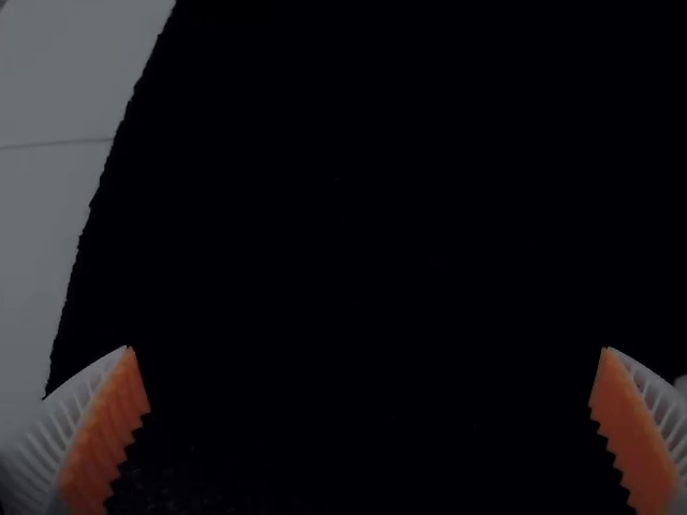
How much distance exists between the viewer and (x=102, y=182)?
25.9 centimetres

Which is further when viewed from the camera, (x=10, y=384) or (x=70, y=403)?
(x=10, y=384)

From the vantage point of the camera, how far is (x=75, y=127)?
0.915 ft

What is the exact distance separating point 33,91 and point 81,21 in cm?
6.5

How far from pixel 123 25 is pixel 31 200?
13.2 cm

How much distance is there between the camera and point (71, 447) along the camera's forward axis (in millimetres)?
88

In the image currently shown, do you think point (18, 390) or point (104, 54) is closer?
point (18, 390)

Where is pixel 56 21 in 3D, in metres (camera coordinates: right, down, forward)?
(-0.225, -0.174, 0.322)

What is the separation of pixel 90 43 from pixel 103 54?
20 mm

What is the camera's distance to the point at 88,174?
0.872ft

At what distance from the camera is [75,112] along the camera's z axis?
0.931 feet

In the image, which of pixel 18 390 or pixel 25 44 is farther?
pixel 25 44

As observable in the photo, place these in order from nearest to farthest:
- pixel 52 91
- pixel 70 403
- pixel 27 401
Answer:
1. pixel 70 403
2. pixel 27 401
3. pixel 52 91

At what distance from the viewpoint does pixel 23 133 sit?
0.28 metres

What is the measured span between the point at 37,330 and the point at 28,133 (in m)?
0.13

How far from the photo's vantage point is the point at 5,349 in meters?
0.23

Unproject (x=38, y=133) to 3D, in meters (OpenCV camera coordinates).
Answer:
(-0.193, -0.077, 0.278)

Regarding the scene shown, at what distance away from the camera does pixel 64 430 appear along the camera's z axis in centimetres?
9.0

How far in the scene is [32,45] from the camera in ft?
1.03

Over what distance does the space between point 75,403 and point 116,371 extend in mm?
12

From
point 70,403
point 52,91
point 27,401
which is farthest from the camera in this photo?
point 52,91

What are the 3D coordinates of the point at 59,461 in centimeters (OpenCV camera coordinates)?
(-5.5, 3.4, 8.4)

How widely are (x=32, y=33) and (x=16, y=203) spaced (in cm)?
15.6
